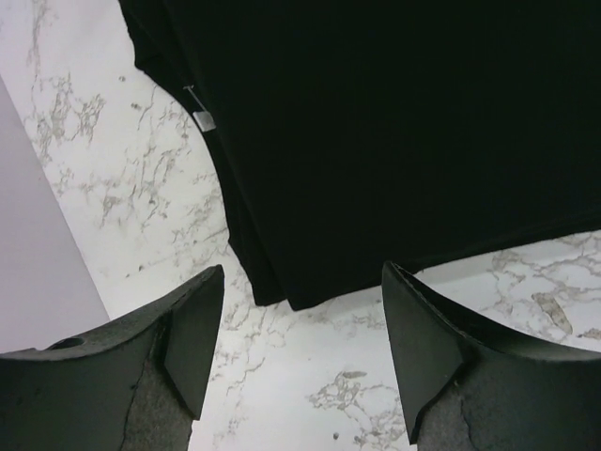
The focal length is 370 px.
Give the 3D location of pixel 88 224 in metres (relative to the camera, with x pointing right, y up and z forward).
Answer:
(-0.226, 0.003, 0.380)

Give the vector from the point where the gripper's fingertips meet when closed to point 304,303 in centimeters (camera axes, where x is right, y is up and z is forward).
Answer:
(0.1, -3.2, 9.7)

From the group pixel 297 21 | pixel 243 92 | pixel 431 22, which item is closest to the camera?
pixel 431 22

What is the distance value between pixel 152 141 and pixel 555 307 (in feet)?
1.009

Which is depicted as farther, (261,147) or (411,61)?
(261,147)

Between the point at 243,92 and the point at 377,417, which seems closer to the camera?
the point at 243,92

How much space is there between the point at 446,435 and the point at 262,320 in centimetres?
22.6

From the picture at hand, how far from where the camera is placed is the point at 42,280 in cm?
36.4

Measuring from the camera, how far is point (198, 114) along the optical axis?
0.262 m

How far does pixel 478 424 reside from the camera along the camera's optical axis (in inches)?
2.67

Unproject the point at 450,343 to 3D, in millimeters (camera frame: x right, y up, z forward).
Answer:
(32, -25, 80)

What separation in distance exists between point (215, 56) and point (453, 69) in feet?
0.483

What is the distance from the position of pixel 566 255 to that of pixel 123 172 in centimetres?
34.1

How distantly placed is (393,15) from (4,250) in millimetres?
390

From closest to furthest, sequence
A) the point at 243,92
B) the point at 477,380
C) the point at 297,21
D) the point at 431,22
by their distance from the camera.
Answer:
the point at 477,380 < the point at 431,22 < the point at 297,21 < the point at 243,92

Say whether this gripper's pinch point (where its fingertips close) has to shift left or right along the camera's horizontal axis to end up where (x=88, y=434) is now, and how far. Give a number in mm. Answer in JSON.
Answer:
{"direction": "left", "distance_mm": 35}

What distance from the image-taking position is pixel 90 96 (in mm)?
332

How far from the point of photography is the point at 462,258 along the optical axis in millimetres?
208

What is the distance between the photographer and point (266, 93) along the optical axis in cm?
23.0

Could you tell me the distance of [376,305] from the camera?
9.68 inches

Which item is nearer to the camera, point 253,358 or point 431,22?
point 431,22

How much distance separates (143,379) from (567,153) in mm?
195

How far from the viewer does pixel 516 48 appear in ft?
0.557

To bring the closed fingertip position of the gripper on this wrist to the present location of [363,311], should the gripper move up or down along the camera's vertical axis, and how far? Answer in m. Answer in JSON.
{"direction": "down", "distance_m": 0.039}

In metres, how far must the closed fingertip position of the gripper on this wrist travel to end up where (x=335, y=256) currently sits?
0.087

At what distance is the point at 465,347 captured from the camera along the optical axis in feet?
0.240

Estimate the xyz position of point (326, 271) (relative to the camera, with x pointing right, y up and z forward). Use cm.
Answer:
(1.3, -2.8, 23.8)
